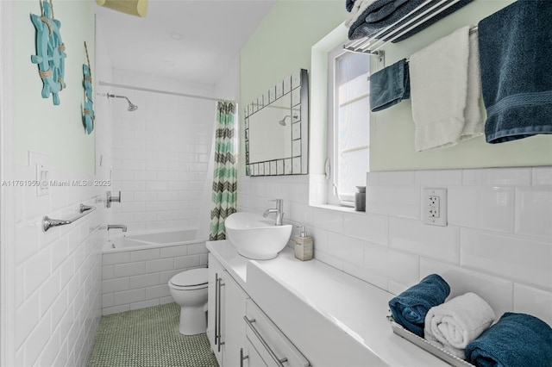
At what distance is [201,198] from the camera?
4000 mm

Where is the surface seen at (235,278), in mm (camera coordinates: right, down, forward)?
(-208, 494, 1442)

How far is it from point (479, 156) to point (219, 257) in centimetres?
142

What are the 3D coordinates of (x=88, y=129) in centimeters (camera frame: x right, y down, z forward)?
(-129, -37, 192)

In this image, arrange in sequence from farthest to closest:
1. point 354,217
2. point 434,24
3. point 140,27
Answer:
point 140,27 → point 354,217 → point 434,24

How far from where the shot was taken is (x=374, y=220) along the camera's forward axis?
1.17 meters

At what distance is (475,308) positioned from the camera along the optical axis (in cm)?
69

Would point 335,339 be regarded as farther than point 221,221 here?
No

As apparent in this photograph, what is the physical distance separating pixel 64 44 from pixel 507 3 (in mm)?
1796

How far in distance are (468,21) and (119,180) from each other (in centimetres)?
374

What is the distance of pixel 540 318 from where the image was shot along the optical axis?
685 millimetres

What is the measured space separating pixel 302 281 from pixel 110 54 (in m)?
3.18

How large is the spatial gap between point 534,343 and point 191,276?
2.30 meters

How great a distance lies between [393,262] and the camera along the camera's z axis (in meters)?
1.07

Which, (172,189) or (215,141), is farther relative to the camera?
(172,189)

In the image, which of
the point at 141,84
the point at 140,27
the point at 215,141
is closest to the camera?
the point at 140,27

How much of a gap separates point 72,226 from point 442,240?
5.56ft

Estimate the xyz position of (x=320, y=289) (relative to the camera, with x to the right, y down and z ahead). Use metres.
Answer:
(0.18, 0.43, 1.12)

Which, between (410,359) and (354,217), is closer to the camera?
(410,359)

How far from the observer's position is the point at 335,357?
0.72 meters

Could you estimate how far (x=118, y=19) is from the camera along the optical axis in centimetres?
233

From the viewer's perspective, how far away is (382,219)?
3.71 ft

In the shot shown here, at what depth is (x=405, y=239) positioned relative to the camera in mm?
1027
